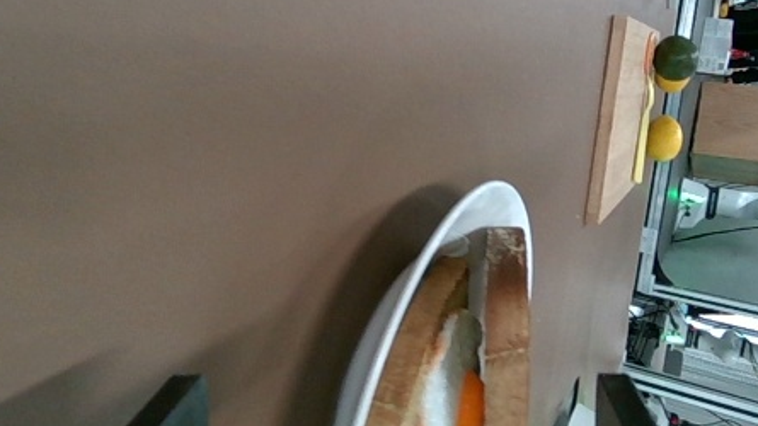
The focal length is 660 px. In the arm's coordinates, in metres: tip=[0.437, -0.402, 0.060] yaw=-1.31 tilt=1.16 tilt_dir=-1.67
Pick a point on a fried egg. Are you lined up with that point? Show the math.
Fried egg: at (448, 396)
Where the gripper would land if it went straight down: (197, 318)
Gap right in the picture: about 0.093 m
Gap up in the picture: about -0.100 m
Picture right, in the arm's axes = (cos(yaw), sin(yaw)) = (cos(-1.31), sin(-1.31)) = (0.258, -0.966)
Picture up, in the arm's axes = (-sin(yaw), cos(yaw)) = (0.966, 0.258)
Move = gap right * picture right + gap up * picture up = 0.093 * (0.258, -0.966) + (-0.100) * (0.966, 0.258) = (-0.073, -0.116) m
Target = tip + move = (0.437, -0.402) + (-0.073, -0.116) = (0.364, -0.518) m
Distance to move = sqrt((-0.073)^2 + (-0.116)^2) = 0.137 m
Lined up (within 0.02 m)? 0.137 >= 0.02, so no
